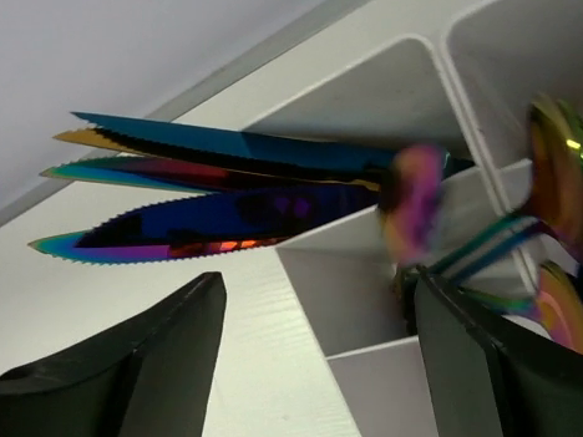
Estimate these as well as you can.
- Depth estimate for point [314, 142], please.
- It's roughly 217 millimetres from the lens.
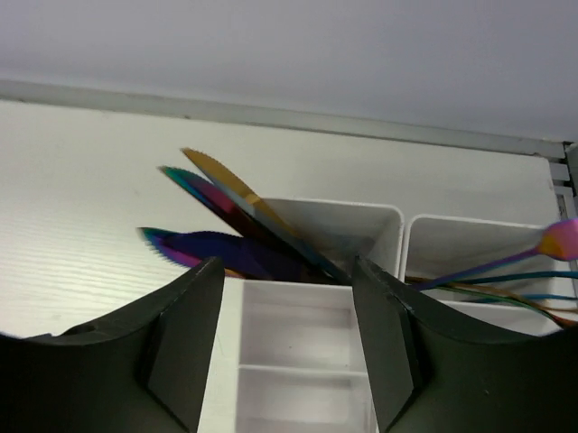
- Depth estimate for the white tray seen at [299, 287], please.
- It's roughly 221 millimetres from the lens.
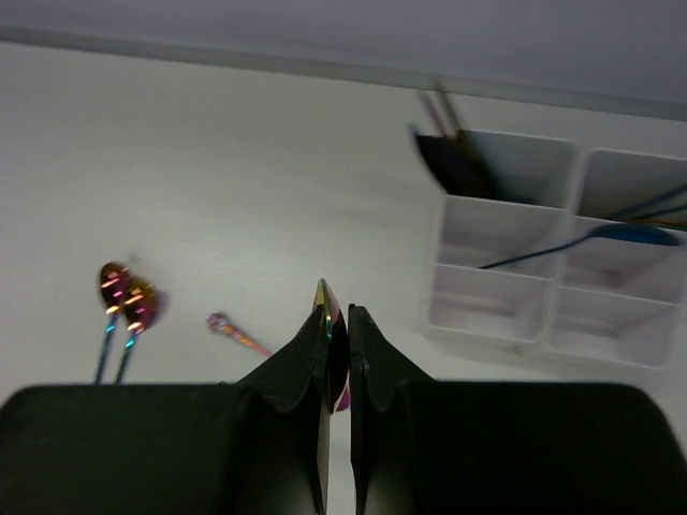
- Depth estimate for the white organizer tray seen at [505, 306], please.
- It's roughly 407 millimetres from the lens.
